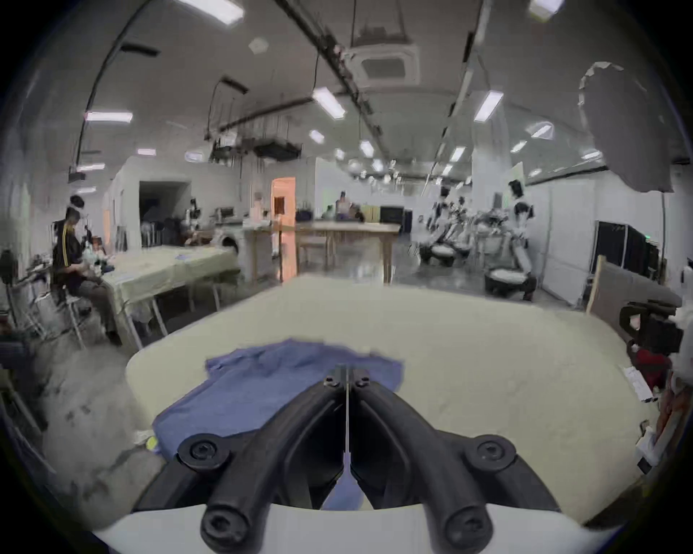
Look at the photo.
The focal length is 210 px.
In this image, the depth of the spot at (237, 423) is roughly 31.7 cm.
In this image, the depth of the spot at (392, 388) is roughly 42.6 cm.
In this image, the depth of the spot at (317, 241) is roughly 324.9 cm.
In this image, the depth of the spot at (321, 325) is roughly 71.3 cm.
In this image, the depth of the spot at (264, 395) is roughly 40.4 cm.
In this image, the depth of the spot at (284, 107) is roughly 376.8 cm.
